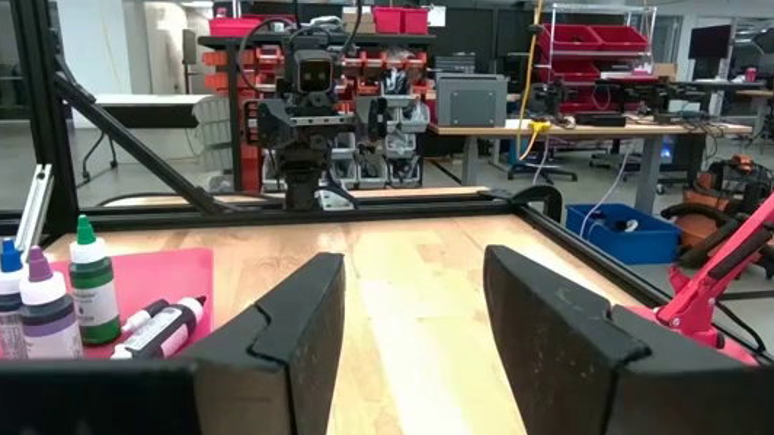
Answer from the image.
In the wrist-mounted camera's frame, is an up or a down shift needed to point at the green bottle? down
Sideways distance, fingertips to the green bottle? left 25.4 cm
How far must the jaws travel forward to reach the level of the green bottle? about 26.1 cm
